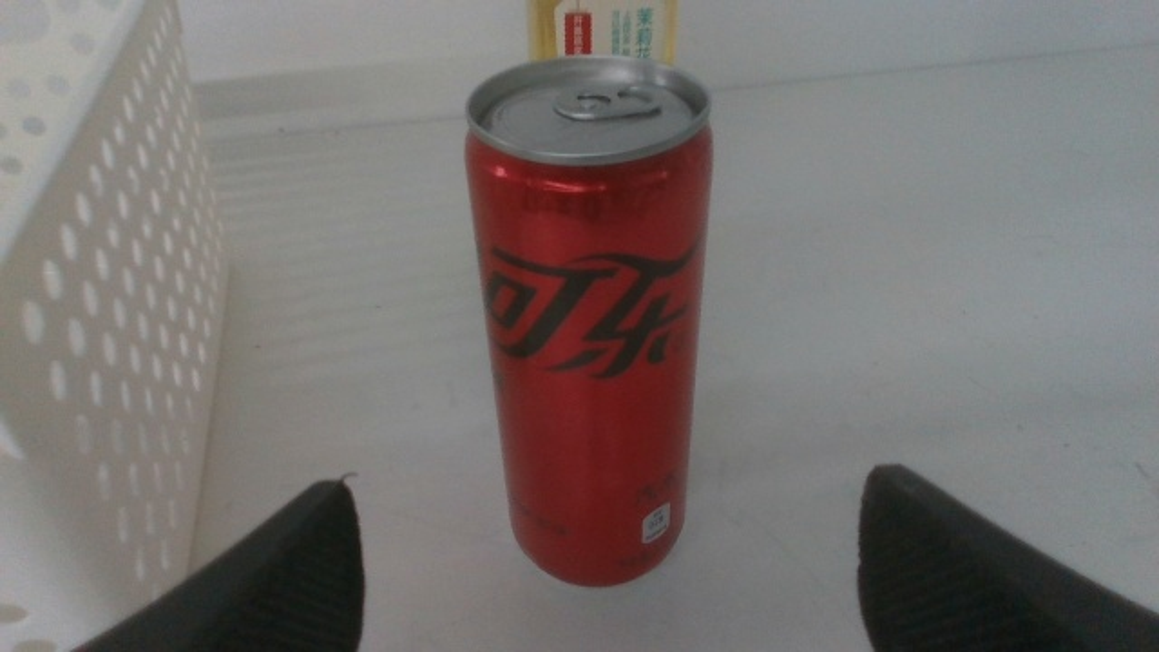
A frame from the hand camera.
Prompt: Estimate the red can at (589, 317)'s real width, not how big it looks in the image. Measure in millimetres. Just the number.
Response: 53

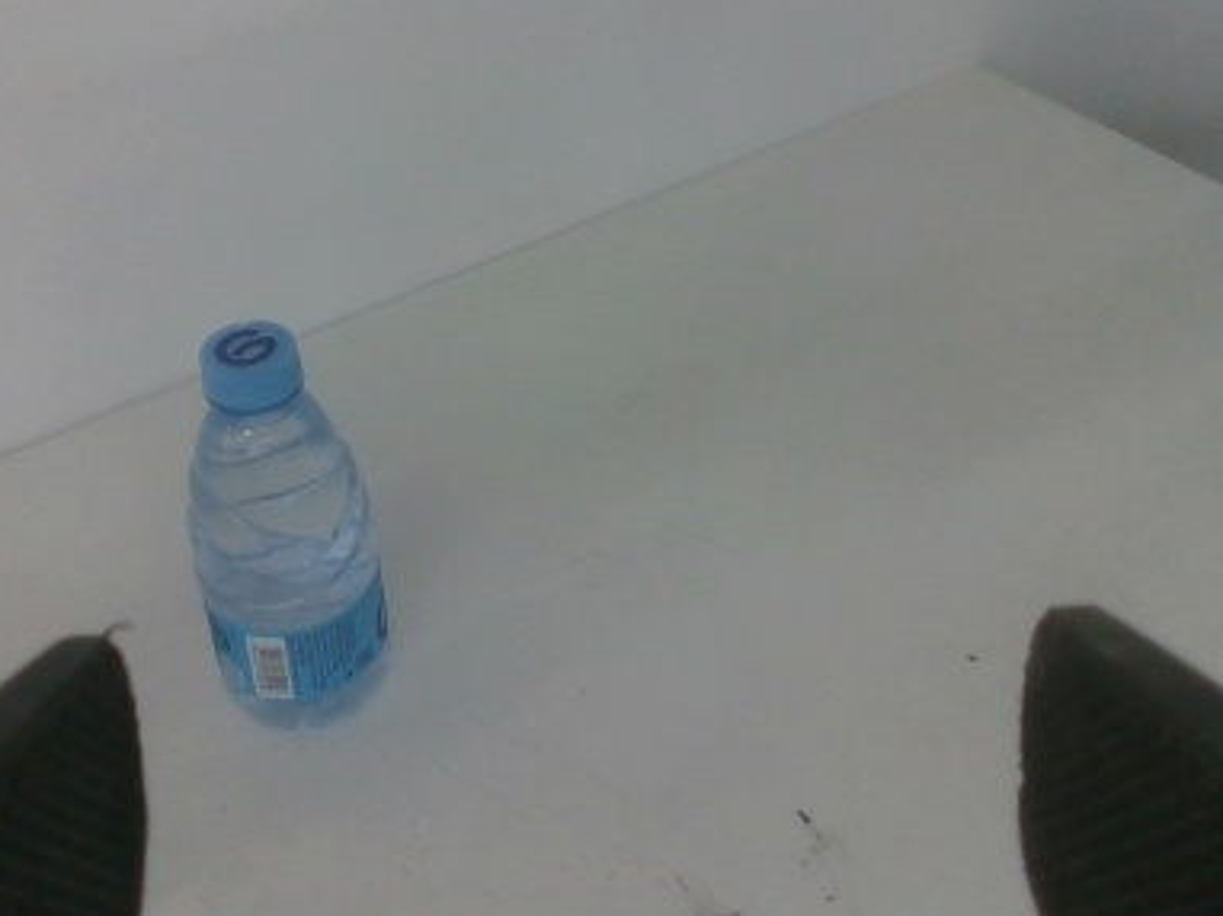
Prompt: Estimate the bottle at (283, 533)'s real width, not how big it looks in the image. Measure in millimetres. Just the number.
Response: 60

